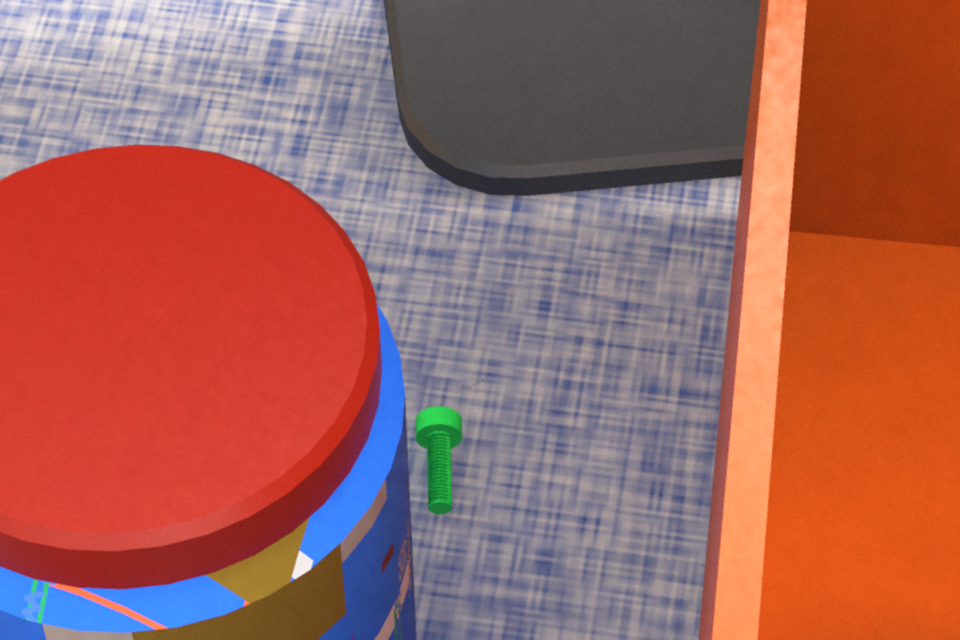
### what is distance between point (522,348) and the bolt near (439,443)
3.4 centimeters

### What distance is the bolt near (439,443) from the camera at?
55.4 centimeters

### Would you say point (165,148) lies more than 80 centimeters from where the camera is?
no

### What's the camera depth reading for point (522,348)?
57.7 centimeters

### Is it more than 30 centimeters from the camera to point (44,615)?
yes

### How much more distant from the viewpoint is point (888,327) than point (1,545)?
15.4 centimeters

